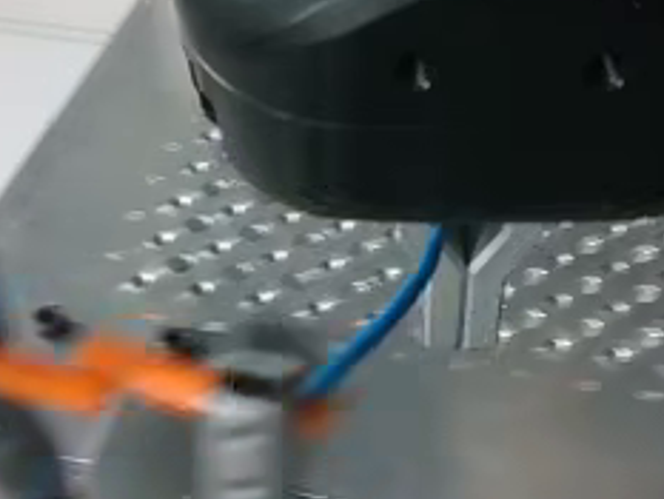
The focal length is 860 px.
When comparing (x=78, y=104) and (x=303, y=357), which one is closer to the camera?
(x=303, y=357)

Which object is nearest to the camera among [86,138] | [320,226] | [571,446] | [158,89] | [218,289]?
[571,446]

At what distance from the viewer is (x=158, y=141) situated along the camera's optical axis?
0.347 m

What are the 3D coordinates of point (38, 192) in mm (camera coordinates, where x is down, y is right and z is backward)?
(-21, -106, -324)

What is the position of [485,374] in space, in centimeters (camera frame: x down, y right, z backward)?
(4.0, 4.9, -27.0)

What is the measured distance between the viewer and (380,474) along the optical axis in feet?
0.803

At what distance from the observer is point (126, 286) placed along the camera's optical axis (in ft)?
0.959

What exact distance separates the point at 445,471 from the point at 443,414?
19mm

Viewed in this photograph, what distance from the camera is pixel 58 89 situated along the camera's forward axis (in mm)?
1529

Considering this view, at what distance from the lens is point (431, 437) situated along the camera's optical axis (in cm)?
25.4

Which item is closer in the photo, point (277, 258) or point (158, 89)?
point (277, 258)

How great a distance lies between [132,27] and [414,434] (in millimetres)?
246

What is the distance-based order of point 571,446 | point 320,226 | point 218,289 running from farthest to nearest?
point 320,226
point 218,289
point 571,446

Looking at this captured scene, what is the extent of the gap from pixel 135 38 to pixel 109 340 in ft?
0.574

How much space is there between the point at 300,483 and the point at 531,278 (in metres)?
0.114

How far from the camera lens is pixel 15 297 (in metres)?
0.288

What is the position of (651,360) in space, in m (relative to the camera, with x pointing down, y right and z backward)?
(0.036, 0.104, -0.276)

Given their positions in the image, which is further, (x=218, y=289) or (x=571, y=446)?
(x=218, y=289)

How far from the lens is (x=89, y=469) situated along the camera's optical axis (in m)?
0.239

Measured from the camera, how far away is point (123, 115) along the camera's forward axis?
35.9 centimetres

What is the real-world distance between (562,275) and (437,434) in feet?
0.272

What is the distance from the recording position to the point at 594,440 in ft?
0.833
